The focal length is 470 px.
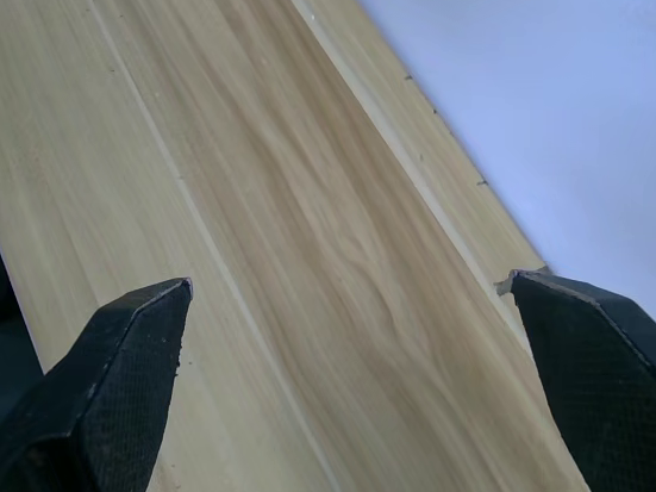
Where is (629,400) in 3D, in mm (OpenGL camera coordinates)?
(43, -22, -67)

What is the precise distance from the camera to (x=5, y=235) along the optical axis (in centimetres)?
22.8

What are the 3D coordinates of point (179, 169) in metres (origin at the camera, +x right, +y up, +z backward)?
(-0.086, 0.044, -0.268)

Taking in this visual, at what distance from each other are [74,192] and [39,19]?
0.125 m

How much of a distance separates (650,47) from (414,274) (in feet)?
0.535

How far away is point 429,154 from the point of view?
0.326 m

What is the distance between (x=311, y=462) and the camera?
0.756ft

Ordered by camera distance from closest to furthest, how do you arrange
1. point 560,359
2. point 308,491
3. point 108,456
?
point 108,456
point 560,359
point 308,491

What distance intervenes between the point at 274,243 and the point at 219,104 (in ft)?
0.327

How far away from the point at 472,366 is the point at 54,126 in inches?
10.84

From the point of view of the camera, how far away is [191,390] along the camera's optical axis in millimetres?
227

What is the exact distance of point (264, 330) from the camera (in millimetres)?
247

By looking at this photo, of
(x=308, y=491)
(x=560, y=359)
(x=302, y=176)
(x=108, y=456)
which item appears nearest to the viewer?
(x=108, y=456)

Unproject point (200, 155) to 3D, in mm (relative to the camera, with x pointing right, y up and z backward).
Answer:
(-76, 54, -275)

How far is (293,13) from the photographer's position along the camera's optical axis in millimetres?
344

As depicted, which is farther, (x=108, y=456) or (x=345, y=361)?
(x=345, y=361)

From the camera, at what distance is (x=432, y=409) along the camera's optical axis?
258 mm

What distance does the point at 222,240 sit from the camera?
259 millimetres

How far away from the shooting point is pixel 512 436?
0.265 metres

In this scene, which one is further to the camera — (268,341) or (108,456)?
(268,341)

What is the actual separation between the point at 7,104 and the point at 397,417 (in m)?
0.276

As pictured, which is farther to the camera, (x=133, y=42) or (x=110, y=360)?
(x=133, y=42)

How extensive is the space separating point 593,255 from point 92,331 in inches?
11.62
